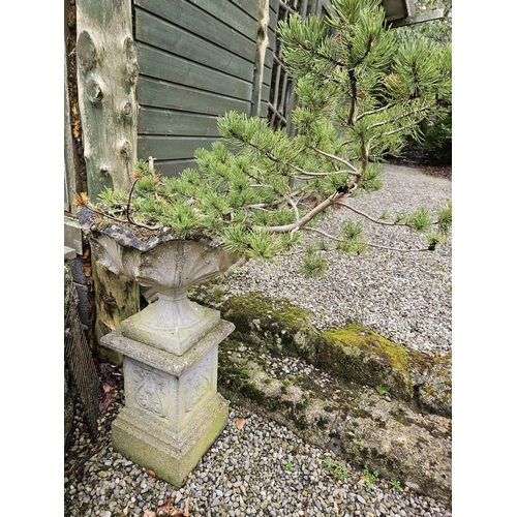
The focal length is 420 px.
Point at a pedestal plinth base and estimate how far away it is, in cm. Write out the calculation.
Pixel: (168, 443)
Opposite edges: (114, 448), (223, 428)
Size in the image = sqrt((223 - 114)**2 + (448 - 428)**2) = 111 px
True size ~ 37.4 cm
Distance = focal length * true size / size in the image = 420 * 37.4 / 111 = 141.5 cm
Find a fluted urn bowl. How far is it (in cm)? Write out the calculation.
Pixel: (164, 278)
Opposite edges: (86, 208), (208, 330)
Size in the image = sqrt((208 - 86)**2 + (330 - 208)**2) = 173 px
True size ~ 48.9 cm
Distance = focal length * true size / size in the image = 420 * 48.9 / 173 = 118.7 cm
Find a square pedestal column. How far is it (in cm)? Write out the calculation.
Pixel: (170, 404)
Opposite edges: (159, 475), (221, 320)
Size in the image = sqrt((221 - 159)**2 + (475 - 320)**2) = 167 px
True size ~ 55.3 cm
Distance = focal length * true size / size in the image = 420 * 55.3 / 167 = 139.1 cm
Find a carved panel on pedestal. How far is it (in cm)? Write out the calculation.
Pixel: (199, 383)
Opposite edges: (184, 416), (216, 348)
Size in the image = sqrt((216 - 184)**2 + (416 - 348)**2) = 75 px
True size ~ 25.4 cm
Distance = focal length * true size / size in the image = 420 * 25.4 / 75 = 142.2 cm
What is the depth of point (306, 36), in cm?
85.6
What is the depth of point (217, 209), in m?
1.095
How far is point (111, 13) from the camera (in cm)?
133.6
